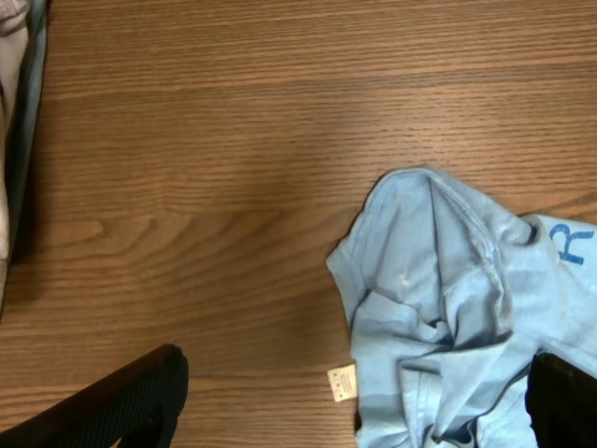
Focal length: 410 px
Question: A crop window starts centred on the image; to bring it closer to the beige garment at (x=3, y=56), should it slide right or left?
Answer: left

Question: If the robot turned its wrist camera as little as possible so that the beige garment at (x=3, y=56) ended up dead centre, would it turn right or left?
Answer: left

